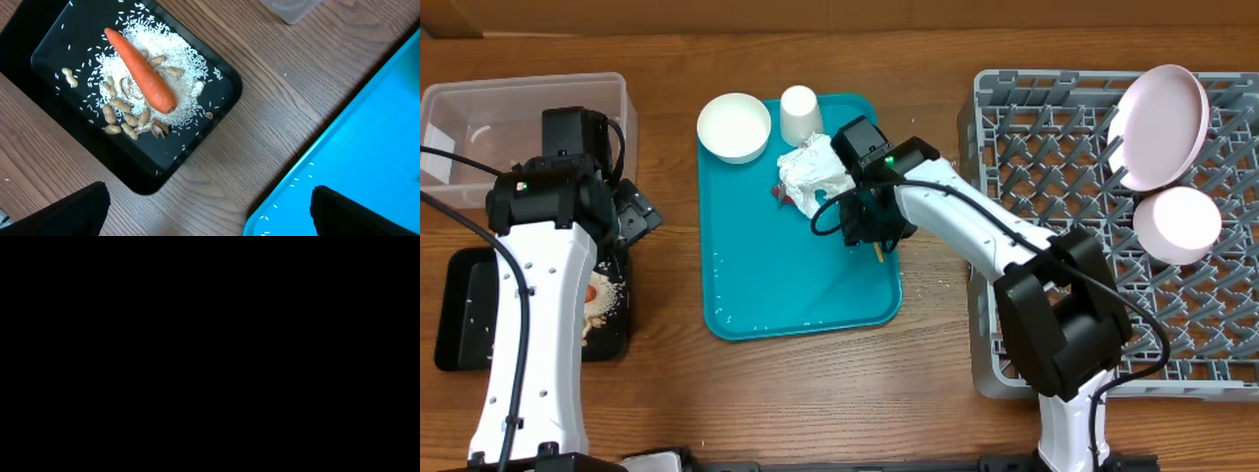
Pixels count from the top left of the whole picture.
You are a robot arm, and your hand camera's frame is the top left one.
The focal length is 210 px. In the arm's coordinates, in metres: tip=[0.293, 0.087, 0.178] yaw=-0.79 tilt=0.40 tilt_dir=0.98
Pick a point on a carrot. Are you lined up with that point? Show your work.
Carrot: pixel (141, 68)
Where the gripper would land: (222, 136)
Offset right in the picture ≈ -0.092 m
Offset up in the picture ≈ 0.082 m
Picture right, in the arm's axes = (cos(yaw), sin(yaw)) = (cos(-0.79), sin(-0.79)) = (0.704, -0.710)
Picture up, in the arm's axes = (-sin(yaw), cos(yaw)) = (0.710, 0.704)
Move = offset right × picture right + offset up × picture up = -0.092 × (0.704, -0.710) + 0.082 × (0.710, 0.704) = (-0.007, 0.123) m
Target = tip + move = (0.293, 0.087) + (-0.007, 0.123) = (0.286, 0.210) m
Distance to move = √((-0.007)² + 0.123²) = 0.123 m
Lined up (within 0.02 m)? 0.123 ≥ 0.02, so no
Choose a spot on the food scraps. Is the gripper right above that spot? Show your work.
Food scraps: pixel (132, 118)
Where the gripper would land: (222, 136)
Offset right in the picture ≈ -0.117 m
Offset up in the picture ≈ 0.023 m
Picture right, in the arm's axes = (cos(yaw), sin(yaw)) = (cos(-0.79), sin(-0.79)) = (0.704, -0.710)
Picture up, in the arm's axes = (-sin(yaw), cos(yaw)) = (0.710, 0.704)
Move = offset right × picture right + offset up × picture up = -0.117 × (0.704, -0.710) + 0.023 × (0.710, 0.704) = (-0.066, 0.099) m
Target = tip + move = (0.293, 0.087) + (-0.066, 0.099) = (0.227, 0.186) m
Distance to move = √((-0.066)² + 0.099²) = 0.119 m
Lined up (within 0.02 m)? 0.119 ≥ 0.02, so no
